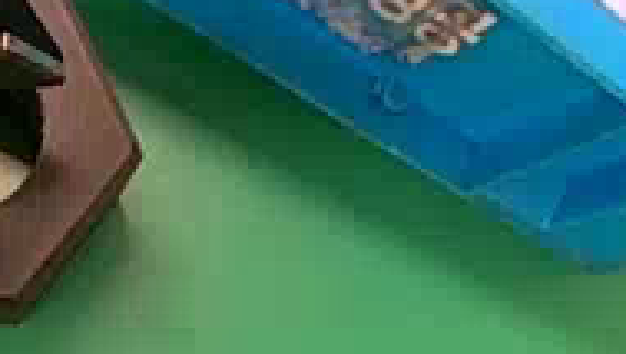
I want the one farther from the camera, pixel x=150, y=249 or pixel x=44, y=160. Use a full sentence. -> Seen from the camera, of pixel x=150, y=249 and pixel x=44, y=160 the further one is pixel x=150, y=249.
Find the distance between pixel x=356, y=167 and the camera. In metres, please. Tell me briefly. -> The camera's distance to pixel x=356, y=167 comes out to 0.271 meters.
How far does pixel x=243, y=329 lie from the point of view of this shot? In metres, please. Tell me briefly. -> The camera depth at pixel x=243, y=329 is 0.239 meters.
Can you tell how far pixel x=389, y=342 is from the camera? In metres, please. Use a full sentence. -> From the look of it, pixel x=389, y=342 is 0.257 meters from the camera.
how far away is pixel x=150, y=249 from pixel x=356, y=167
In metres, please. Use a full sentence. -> The direct distance between pixel x=356, y=167 and pixel x=150, y=249 works out to 0.082 meters.
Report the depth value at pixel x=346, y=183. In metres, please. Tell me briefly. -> The distance from the camera to pixel x=346, y=183 is 0.267 meters.
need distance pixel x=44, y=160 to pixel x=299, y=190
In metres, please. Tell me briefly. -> The distance separating pixel x=44, y=160 and pixel x=299, y=190 is roughly 0.100 meters.
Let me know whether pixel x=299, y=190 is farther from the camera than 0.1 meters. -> Yes.
